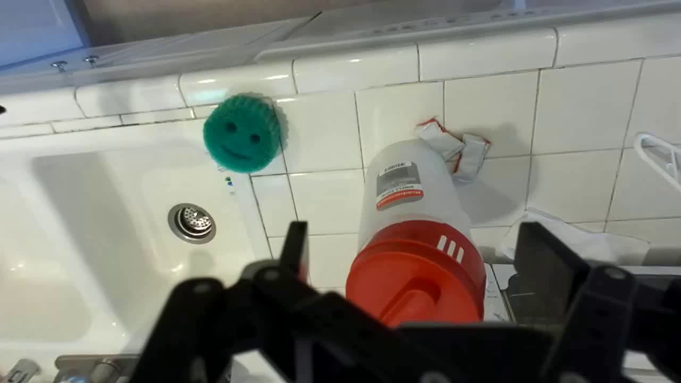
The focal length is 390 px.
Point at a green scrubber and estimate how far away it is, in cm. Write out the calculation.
Location: (242, 133)
Edge pixels: (216, 162), (274, 104)
Size in the image = √((274 - 216)² + (162 - 104)²) = 82 px
Physical size ≈ 10.7 cm
Distance = focal length × physical size / size in the image = 390 × 10.7 / 82 = 50.9 cm
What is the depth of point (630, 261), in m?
0.57
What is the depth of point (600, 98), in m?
0.47
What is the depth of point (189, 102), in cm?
52.7
